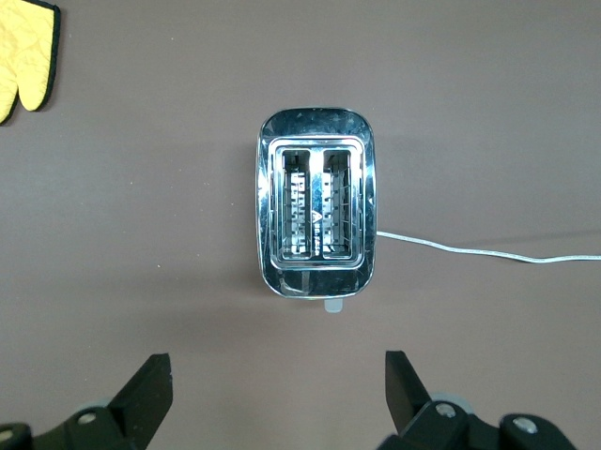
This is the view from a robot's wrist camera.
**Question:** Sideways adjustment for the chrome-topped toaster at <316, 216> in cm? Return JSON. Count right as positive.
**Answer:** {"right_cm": 3.2}

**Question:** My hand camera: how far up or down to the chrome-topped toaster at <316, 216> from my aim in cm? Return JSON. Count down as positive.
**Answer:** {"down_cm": -3.7}

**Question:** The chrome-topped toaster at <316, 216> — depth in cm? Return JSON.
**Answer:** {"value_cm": 46.8}

